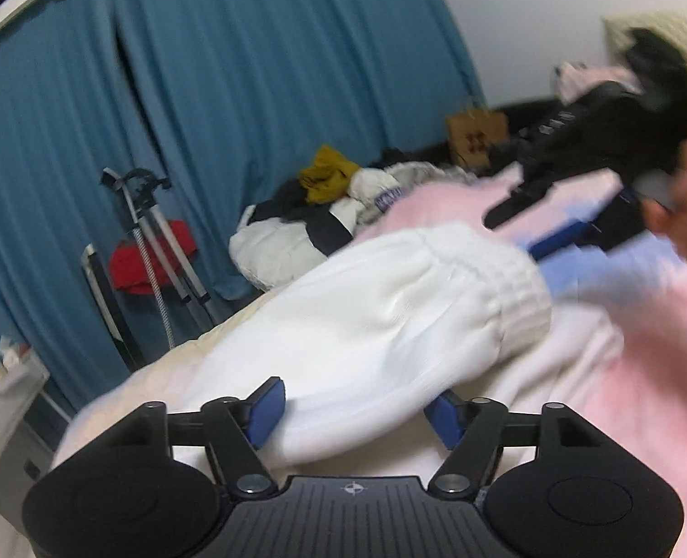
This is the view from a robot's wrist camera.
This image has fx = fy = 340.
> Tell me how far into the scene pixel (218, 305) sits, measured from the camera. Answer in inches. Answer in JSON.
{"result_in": 55.0}
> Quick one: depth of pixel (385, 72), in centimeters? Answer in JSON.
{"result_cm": 152.5}
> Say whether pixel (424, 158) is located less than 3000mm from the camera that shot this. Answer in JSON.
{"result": true}
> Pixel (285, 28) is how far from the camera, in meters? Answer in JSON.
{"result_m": 1.313}
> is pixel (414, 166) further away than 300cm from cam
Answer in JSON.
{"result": false}
